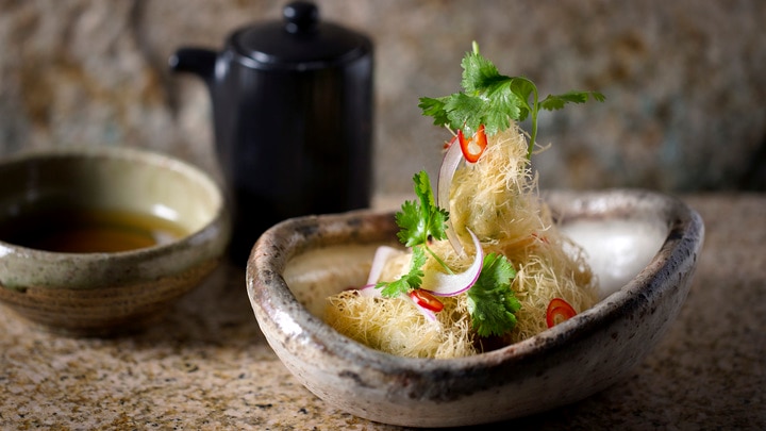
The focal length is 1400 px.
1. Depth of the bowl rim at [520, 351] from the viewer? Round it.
50cm
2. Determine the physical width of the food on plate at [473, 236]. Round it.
11cm
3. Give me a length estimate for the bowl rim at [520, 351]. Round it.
17cm
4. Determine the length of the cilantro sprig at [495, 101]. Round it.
7cm
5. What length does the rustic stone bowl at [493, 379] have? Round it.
16cm
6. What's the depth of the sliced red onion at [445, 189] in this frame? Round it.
55cm
